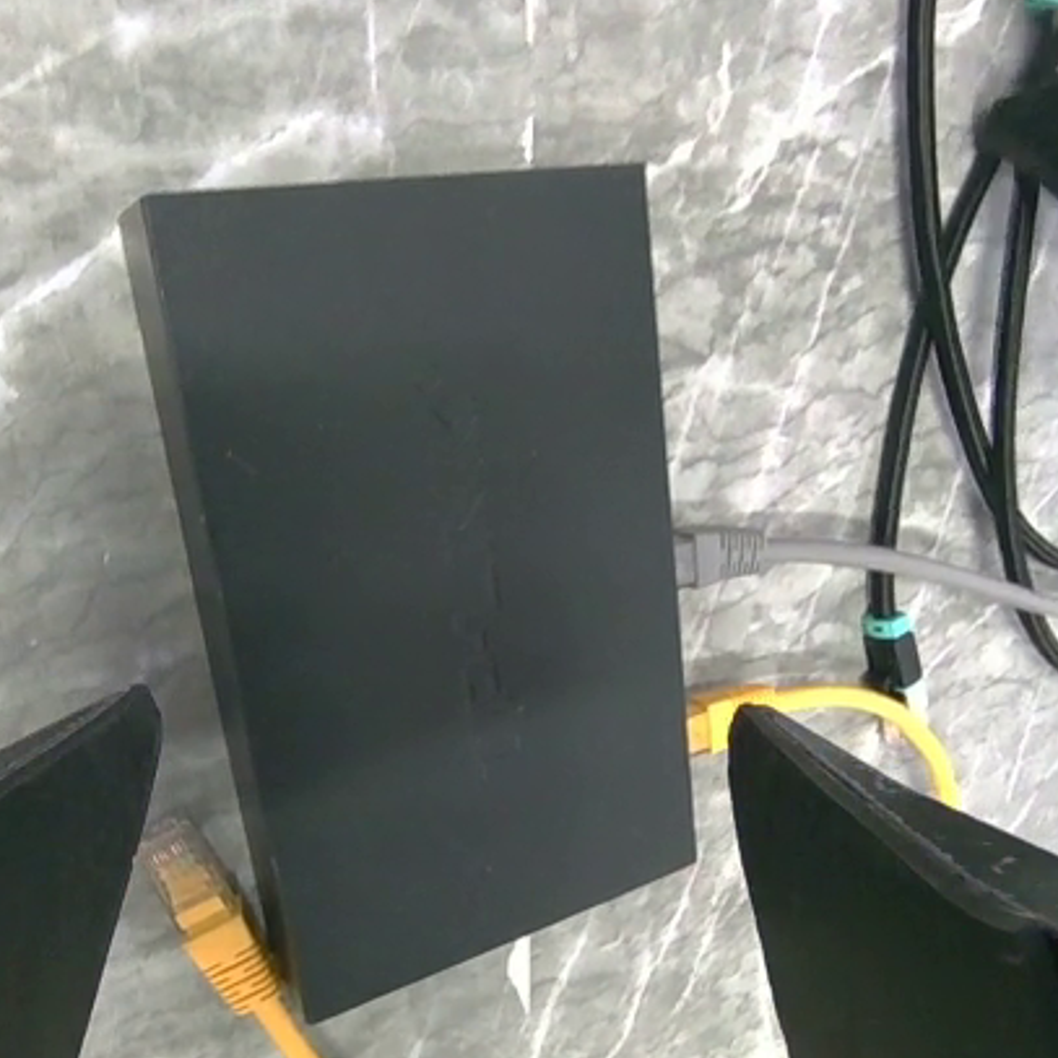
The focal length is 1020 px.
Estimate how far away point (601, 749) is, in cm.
22.5
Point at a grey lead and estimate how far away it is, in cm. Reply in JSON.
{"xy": [723, 554], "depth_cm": 24.6}
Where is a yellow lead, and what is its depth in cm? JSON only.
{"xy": [830, 700], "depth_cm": 27.1}
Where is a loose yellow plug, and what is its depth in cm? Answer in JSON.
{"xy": [193, 885], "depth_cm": 20.6}
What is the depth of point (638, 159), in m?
0.230
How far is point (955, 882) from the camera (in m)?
0.082
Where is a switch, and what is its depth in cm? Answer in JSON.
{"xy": [419, 567], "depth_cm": 19.6}
